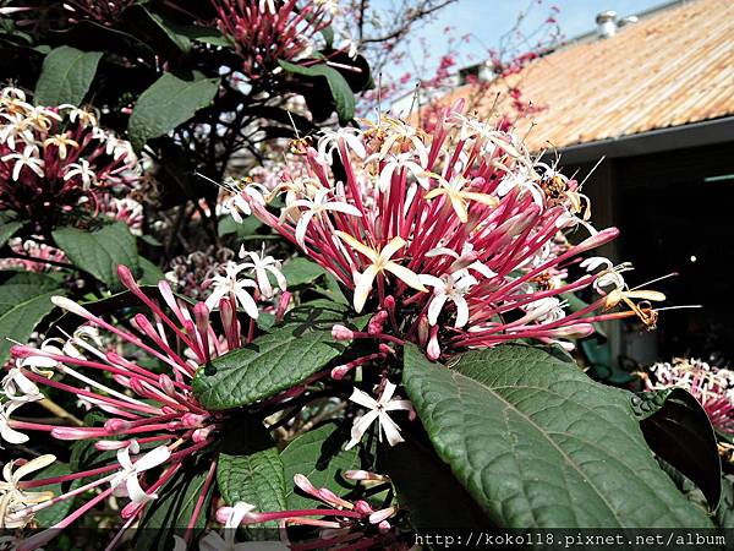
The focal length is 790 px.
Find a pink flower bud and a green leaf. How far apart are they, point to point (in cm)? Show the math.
Pink flower bud: pixel (596, 240), depth ≈ 35.0 cm
Green leaf: pixel (542, 442), depth ≈ 26.5 cm
Offset in the image plane ≈ 8.4 cm
Depth offset = 35.0 − 26.5 = 8.5 cm
Straight-line distance = √(offset in the image plane² + depth offset²) = √(8.4² + 8.5²) = 12.0 cm
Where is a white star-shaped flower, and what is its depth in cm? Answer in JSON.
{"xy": [379, 267], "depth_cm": 30.4}
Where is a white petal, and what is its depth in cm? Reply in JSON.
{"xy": [363, 287], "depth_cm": 29.7}
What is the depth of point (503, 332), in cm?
34.7
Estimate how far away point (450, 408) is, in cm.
27.1
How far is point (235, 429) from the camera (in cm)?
33.1
